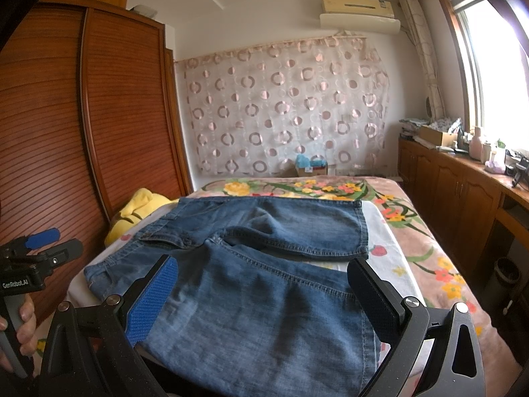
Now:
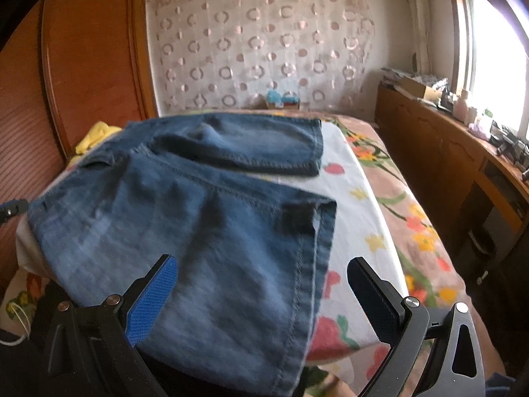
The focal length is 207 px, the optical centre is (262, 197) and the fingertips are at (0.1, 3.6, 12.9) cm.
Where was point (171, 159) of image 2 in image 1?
[248, 252]
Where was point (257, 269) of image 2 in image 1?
[338, 338]
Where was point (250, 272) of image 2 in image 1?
[333, 340]
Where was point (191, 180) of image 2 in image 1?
[271, 272]
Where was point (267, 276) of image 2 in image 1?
[344, 341]
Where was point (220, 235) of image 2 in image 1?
[308, 317]
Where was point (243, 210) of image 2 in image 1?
[319, 296]
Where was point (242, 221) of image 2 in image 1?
[321, 305]
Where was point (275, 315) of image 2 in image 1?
[353, 365]
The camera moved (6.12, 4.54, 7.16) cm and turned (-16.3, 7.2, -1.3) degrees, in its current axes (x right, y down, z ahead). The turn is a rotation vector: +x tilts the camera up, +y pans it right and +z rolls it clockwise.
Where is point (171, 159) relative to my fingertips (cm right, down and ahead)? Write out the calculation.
Match in image 1: (248, 252)
Lens distortion: too large to triangulate
Estimated depth: about 26.9 cm
Right of the camera: about -12.8 cm
Down from the camera: about -5.3 cm
From the fingertips = (right, down, depth) - fingertips = (-12.8, -5.3, 26.9) - (0.1, 3.6, 12.9) = (-12.9, -8.9, 14.0) cm
Between the fingers? no
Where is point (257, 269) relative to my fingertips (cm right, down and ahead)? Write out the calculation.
Match in image 1: (338, 338)
Lens distortion: too large to triangulate
Estimated depth: about 16.0 cm
Right of the camera: about -0.3 cm
Down from the camera: about 5.9 cm
From the fingertips = (right, down, depth) - fingertips = (-0.3, 5.9, 16.0) - (0.1, 3.6, 12.9) = (-0.4, 2.3, 3.1) cm
Between the fingers? no
